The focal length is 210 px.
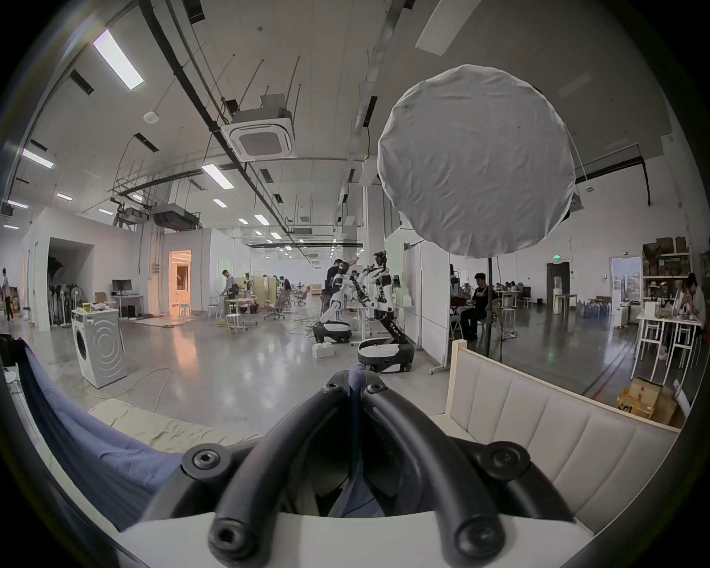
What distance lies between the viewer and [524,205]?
615mm

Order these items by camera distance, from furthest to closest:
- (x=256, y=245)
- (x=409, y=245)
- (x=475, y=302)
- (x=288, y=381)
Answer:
1. (x=256, y=245)
2. (x=409, y=245)
3. (x=475, y=302)
4. (x=288, y=381)

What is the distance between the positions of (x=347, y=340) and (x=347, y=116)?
517.7 cm

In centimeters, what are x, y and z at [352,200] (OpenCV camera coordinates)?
(-7.8, -297.8, 706.3)

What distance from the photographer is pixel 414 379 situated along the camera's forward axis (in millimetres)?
2242

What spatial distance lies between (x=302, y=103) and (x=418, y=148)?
4854 millimetres

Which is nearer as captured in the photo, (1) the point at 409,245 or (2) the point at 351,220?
(1) the point at 409,245

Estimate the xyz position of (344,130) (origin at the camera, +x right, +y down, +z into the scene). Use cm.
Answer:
(-29.4, -407.5, 460.8)

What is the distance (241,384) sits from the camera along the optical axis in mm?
2079

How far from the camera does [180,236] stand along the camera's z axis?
214.74 inches

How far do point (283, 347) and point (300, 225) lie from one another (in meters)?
5.591

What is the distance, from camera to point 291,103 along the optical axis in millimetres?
3489

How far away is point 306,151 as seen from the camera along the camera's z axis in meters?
5.401

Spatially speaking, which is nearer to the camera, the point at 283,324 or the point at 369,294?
the point at 369,294

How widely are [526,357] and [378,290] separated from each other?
2706mm

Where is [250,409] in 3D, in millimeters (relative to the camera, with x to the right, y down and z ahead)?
(-993, 1190, 1611)

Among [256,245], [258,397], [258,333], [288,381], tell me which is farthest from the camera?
[256,245]

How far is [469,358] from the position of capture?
761 mm

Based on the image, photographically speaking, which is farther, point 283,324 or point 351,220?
point 351,220

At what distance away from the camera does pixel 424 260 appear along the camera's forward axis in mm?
3125

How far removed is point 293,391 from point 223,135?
4094 millimetres

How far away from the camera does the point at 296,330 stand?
4.875 metres

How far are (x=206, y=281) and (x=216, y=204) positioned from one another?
9.173 ft
